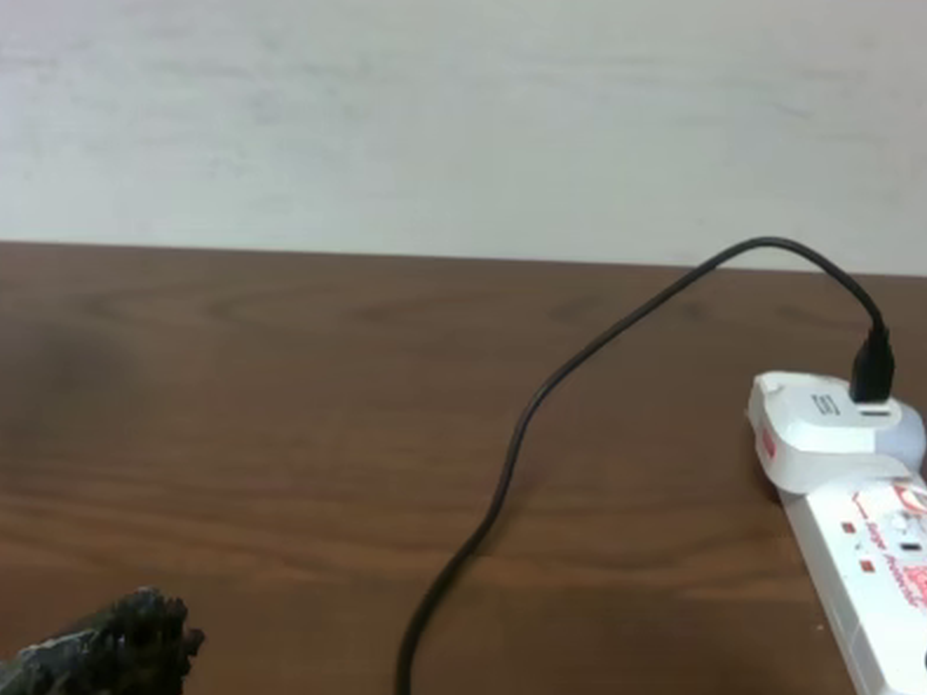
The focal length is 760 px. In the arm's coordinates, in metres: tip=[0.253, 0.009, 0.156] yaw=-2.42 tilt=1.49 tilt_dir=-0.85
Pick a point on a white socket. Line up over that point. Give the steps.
White socket: pixel (881, 552)
Spot straight below the gripper: below the image
Error right in the image ≈ 0.139 m
Error up in the image ≈ 0.169 m
Image right, in the arm's axes = (cos(yaw), sin(yaw)) = (cos(-2.42), sin(-2.42)) = (-0.751, -0.661)
Image up, in the arm's axes = (-sin(yaw), cos(yaw)) = (0.661, -0.751)
Move = error right × image right + error up × image up = 0.139 × (-0.751, -0.661) + 0.169 × (0.661, -0.751) = (0.007, -0.219) m
Target = tip + move = (0.253, 0.009) + (0.007, -0.219) = (0.260, -0.210) m
Length of the move = √(0.007² + (-0.219)²) = 0.219 m
Already lined up (within 0.02 m)? 0.219 ≥ 0.02, so no
